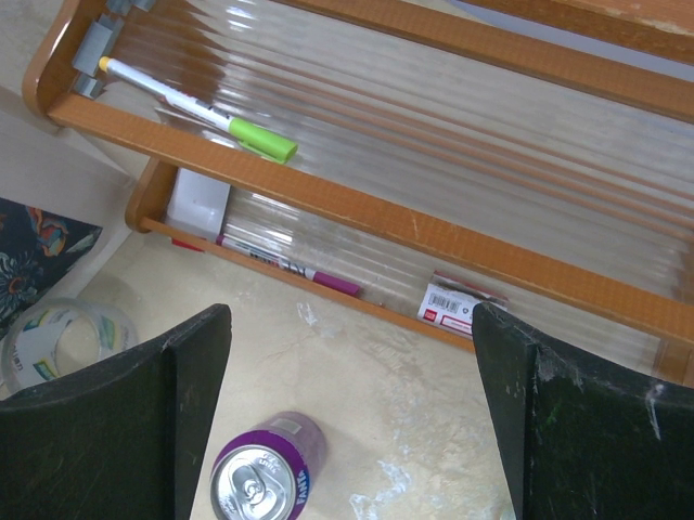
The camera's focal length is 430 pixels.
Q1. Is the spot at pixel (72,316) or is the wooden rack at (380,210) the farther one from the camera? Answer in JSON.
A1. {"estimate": "spot at pixel (72,316)"}

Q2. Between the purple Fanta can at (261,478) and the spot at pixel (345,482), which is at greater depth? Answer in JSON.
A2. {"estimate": "spot at pixel (345,482)"}

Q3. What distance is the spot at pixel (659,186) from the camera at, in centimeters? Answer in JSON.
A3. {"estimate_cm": 38.8}

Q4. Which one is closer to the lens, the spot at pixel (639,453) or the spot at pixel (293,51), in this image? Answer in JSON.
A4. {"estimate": "spot at pixel (639,453)"}

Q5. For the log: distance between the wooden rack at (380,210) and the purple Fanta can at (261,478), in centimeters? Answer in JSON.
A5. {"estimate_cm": 18.0}

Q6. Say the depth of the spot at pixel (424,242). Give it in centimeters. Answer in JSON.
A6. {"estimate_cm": 23.4}

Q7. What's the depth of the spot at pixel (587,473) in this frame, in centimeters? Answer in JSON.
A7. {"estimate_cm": 7.6}

